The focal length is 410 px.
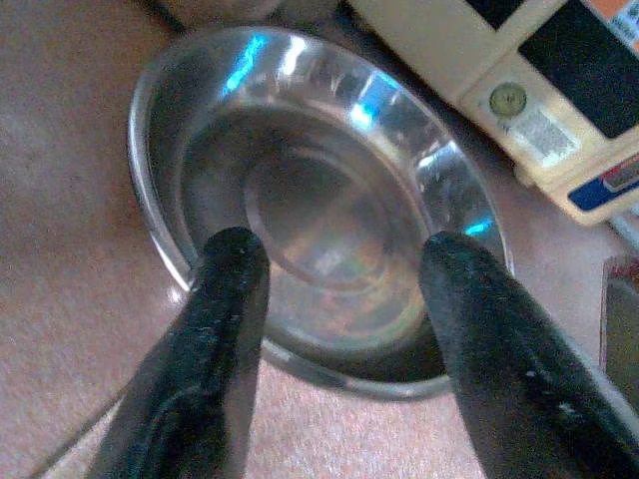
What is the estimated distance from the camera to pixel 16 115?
124 millimetres

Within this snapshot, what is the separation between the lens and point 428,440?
14.3cm

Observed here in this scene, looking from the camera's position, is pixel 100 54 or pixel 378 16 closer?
pixel 100 54

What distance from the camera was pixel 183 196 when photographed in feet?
0.459

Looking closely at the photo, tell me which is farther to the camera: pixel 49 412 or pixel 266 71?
pixel 266 71

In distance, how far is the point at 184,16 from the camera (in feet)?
0.552

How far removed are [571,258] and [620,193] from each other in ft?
0.156

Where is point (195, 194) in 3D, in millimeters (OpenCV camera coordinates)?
(-46, -16, 144)

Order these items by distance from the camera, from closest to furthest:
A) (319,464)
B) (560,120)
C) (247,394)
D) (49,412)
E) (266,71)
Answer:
(247,394) < (49,412) < (319,464) < (266,71) < (560,120)

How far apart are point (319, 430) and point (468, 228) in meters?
0.117

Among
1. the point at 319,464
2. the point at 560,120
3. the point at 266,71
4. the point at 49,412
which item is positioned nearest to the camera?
the point at 49,412

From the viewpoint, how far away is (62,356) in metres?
0.102

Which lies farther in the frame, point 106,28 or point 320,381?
point 106,28

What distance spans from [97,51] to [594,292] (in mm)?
283

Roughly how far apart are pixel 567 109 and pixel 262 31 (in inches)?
6.09

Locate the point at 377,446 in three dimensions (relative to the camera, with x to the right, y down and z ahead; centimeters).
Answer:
(1.8, 6.8, 13.2)

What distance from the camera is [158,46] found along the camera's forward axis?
0.163 meters

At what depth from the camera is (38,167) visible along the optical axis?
4.72 inches

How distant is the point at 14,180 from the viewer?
11.5 cm

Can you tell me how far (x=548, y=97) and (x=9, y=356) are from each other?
240mm

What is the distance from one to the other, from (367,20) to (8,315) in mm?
217

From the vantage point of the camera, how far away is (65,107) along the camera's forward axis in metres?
0.132

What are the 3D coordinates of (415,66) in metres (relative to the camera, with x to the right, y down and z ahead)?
(0.053, -0.098, 0.229)
